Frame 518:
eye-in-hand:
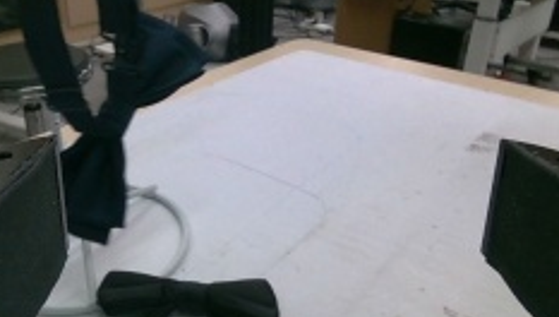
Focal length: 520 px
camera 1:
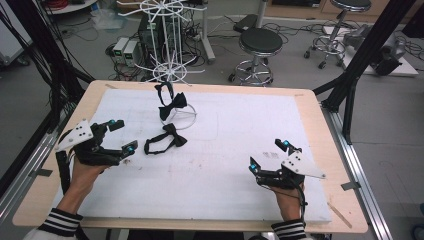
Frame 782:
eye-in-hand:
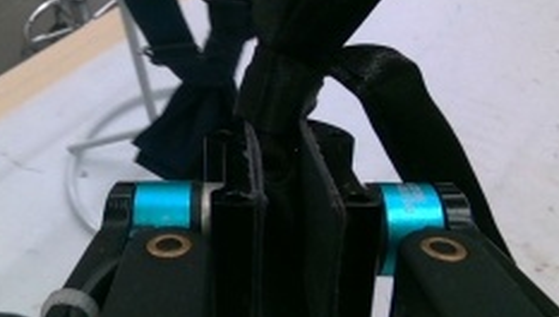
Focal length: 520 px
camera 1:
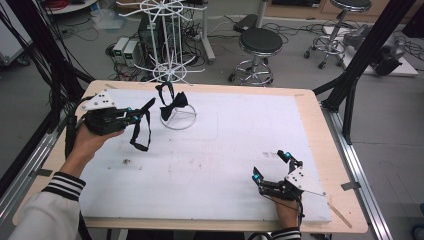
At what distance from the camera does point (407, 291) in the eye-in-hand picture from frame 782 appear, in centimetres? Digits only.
7.0
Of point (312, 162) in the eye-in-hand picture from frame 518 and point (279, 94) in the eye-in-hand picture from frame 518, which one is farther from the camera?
point (279, 94) in the eye-in-hand picture from frame 518
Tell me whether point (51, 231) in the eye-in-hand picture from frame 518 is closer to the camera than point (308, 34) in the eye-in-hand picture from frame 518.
Yes.
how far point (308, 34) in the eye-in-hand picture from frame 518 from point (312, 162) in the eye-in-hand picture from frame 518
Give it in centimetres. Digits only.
275.4
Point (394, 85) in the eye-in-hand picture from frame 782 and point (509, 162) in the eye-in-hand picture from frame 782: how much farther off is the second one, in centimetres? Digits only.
23.4
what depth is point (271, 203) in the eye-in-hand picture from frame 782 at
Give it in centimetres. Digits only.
8.9
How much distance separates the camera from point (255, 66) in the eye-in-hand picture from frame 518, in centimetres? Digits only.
66.8
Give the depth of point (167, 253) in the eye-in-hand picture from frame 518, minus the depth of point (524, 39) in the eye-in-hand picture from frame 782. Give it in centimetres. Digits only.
-7.2
